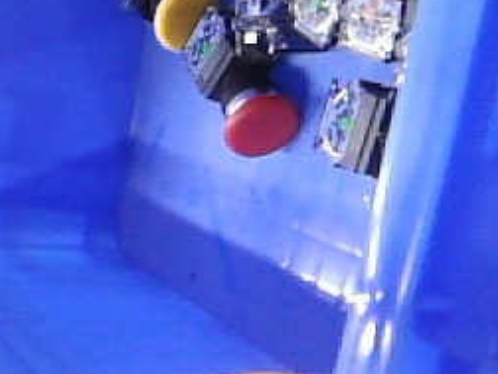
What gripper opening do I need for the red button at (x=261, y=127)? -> My estimate is 3.6 centimeters.
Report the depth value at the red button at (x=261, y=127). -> Depth: 46.2 centimeters.
